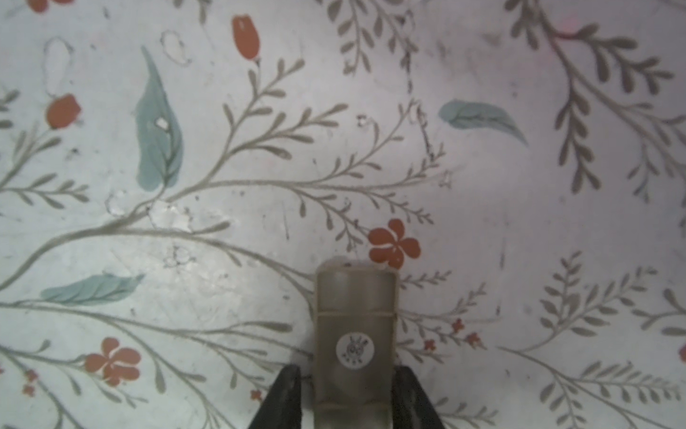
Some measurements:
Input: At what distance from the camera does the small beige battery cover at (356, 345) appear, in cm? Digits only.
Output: 9.2
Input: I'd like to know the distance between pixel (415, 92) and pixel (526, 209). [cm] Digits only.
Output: 4.4
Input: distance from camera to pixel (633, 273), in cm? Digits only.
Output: 9.3
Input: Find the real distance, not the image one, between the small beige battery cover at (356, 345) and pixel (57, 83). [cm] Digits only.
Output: 10.0
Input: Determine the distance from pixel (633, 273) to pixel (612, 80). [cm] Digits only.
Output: 5.3
